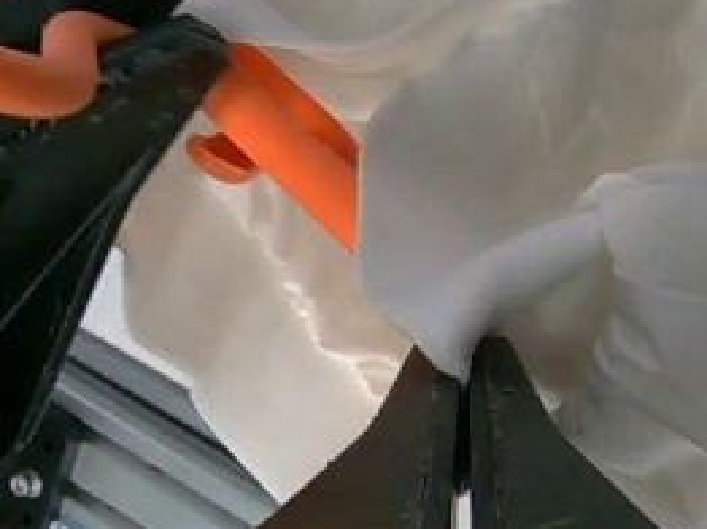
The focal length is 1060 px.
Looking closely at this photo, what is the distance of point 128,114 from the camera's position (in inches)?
7.17

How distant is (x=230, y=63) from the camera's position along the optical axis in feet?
0.682

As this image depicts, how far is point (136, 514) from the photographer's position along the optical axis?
19.13 inches

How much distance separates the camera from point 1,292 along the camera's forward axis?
6.80 inches

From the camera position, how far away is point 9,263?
17.2cm

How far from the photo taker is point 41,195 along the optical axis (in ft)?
0.561

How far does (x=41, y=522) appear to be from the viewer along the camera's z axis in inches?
20.02

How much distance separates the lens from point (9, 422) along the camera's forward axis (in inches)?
7.34
